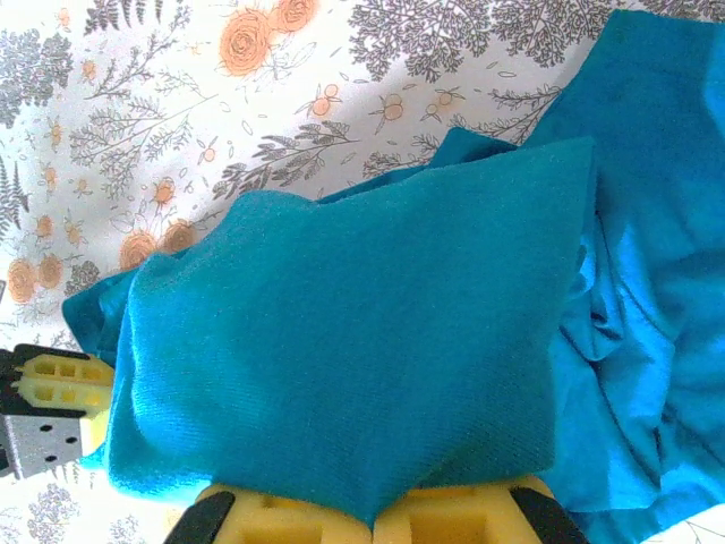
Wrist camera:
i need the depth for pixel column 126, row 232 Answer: approx. 0.336 metres
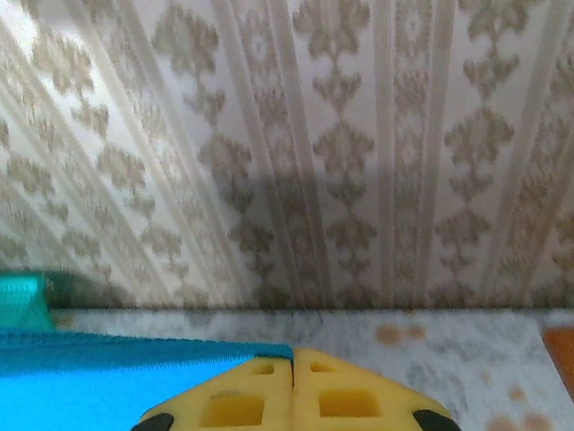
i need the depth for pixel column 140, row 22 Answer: approx. 0.367 metres
